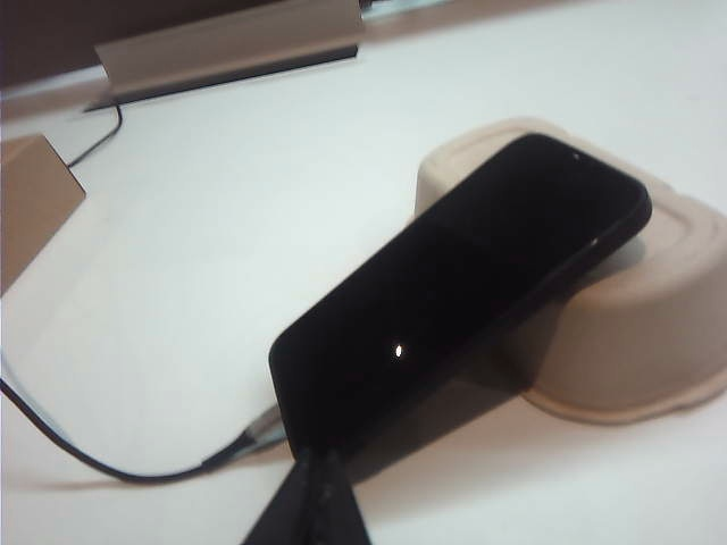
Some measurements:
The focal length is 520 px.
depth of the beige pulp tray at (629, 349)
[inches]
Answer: 7.6 inches
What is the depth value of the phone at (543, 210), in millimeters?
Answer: 203 millimeters
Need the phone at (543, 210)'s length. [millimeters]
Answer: 163 millimeters
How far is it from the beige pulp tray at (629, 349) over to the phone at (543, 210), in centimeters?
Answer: 6.1 centimeters
